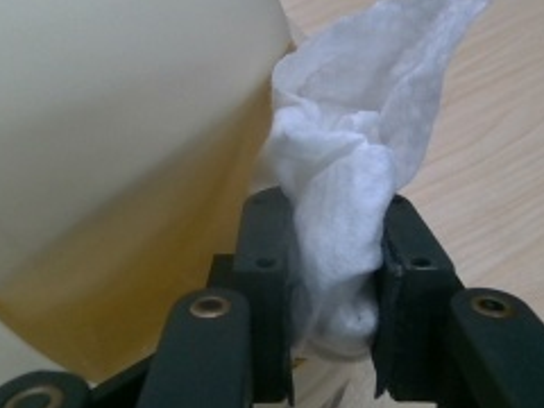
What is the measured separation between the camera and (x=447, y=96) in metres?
0.364

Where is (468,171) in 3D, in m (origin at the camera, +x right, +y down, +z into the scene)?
(0.131, -0.022, 0.327)

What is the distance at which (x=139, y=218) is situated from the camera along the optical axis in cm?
9.8

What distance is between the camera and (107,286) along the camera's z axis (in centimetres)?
10.4

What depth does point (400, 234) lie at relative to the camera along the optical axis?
86mm

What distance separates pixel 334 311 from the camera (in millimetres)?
87

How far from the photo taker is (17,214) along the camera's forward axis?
8.3 centimetres

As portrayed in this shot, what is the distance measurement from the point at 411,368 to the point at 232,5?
0.076 m

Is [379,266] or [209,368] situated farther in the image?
[379,266]

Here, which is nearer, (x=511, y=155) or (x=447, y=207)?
(x=447, y=207)

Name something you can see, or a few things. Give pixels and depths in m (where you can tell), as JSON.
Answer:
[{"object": "crumpled white wipe", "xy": [363, 139]}, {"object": "lid", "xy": [23, 71], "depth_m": 0.078}]

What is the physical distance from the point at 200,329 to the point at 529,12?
1.541 feet

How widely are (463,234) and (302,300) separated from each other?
0.239 metres

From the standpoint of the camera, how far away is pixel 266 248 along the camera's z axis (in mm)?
82

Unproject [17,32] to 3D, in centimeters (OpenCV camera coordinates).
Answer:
(-4.0, -2.7, 7.7)

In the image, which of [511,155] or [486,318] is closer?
[486,318]

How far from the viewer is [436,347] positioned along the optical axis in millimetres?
80

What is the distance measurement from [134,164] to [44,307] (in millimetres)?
33
